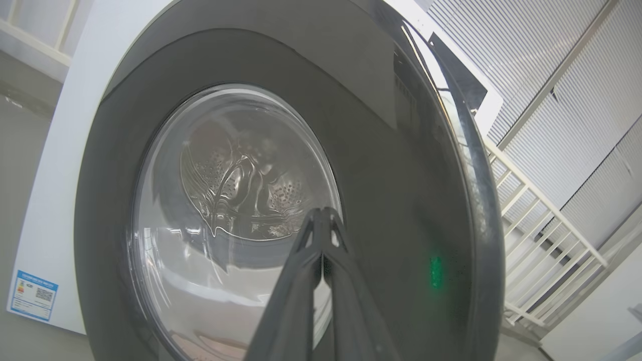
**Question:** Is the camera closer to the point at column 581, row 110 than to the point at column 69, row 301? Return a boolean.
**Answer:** false

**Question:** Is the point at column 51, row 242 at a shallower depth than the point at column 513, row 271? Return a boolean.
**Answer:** true

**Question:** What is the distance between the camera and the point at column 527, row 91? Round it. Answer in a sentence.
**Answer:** Relative to the camera, the point at column 527, row 91 sits at a depth of 5 ft.

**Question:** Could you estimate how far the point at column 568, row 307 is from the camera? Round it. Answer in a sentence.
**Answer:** The distance between the lens and the point at column 568, row 307 is 6 ft.

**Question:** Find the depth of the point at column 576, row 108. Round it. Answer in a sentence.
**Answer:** The point at column 576, row 108 sits 5 ft from the camera.

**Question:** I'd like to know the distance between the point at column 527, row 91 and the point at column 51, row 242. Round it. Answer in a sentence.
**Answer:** The segment joining the point at column 527, row 91 and the point at column 51, row 242 has a length of 7 ft.

